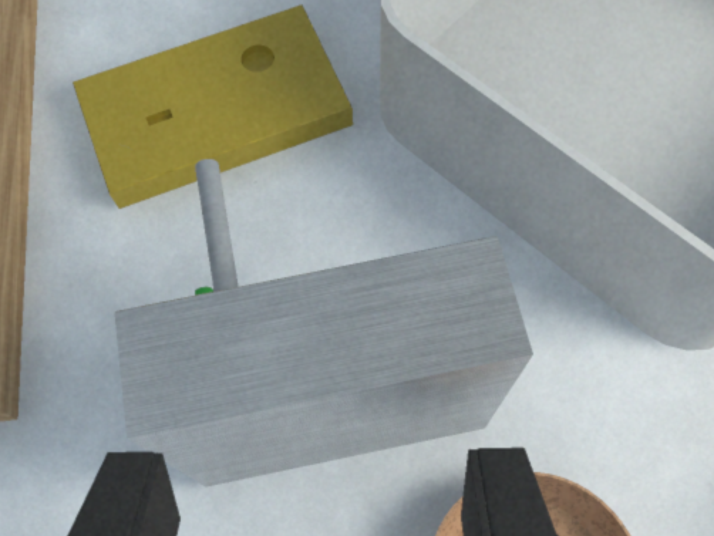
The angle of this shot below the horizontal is 65°.
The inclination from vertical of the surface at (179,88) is 90°.
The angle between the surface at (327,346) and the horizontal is 0°.
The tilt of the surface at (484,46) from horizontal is 0°.
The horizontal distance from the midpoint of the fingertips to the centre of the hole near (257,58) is 7.7in.
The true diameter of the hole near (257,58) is 0.6in.
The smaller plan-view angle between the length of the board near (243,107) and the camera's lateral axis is 22°.
